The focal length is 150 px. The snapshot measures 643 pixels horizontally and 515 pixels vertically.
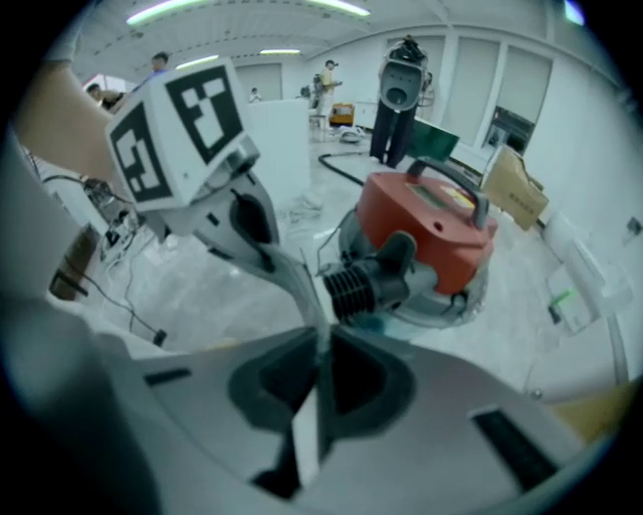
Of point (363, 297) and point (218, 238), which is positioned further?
point (363, 297)

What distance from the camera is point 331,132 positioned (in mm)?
2774

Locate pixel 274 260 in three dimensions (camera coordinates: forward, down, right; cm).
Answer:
(16.6, 0.8, -5.8)

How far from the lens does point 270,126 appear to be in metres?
0.59

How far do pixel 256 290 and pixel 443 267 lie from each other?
57.1cm

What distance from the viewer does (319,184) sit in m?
1.10

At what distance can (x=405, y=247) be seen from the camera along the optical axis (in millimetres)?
125

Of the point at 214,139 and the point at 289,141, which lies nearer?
the point at 214,139

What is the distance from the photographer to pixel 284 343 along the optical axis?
0.247ft

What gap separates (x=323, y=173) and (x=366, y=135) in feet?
8.53

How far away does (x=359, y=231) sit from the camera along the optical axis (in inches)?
8.73

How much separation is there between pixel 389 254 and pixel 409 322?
0.11m

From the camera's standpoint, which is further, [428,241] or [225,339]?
[225,339]

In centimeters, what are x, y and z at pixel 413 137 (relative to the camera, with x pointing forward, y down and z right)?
(161.5, -159.5, 121.2)

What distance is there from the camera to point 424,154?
1.65m

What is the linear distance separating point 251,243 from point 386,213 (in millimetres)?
150

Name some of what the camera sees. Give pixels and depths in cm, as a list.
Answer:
- black ribbed hose socket (353, 288): 13.9 cm

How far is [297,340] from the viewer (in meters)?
0.08
